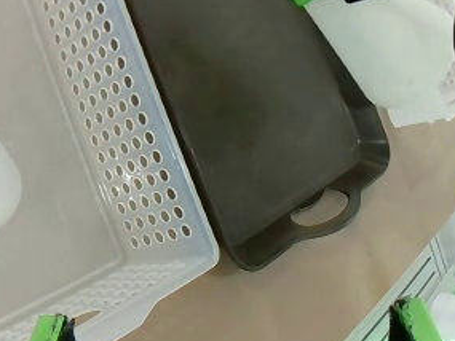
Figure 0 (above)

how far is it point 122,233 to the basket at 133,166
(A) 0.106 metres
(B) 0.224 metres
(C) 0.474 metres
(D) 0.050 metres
D

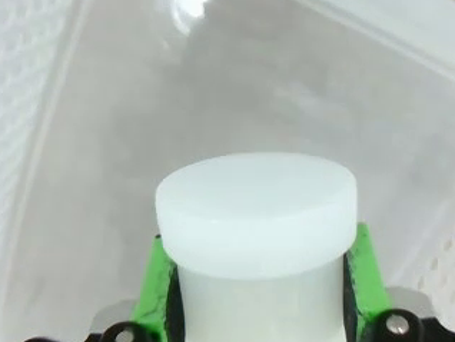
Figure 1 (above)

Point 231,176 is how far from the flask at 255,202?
0.016 metres.

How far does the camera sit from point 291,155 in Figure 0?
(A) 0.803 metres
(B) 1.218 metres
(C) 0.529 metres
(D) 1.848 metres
C

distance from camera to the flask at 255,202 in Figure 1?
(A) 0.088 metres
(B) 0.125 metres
B

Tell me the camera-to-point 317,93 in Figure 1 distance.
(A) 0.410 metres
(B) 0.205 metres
B

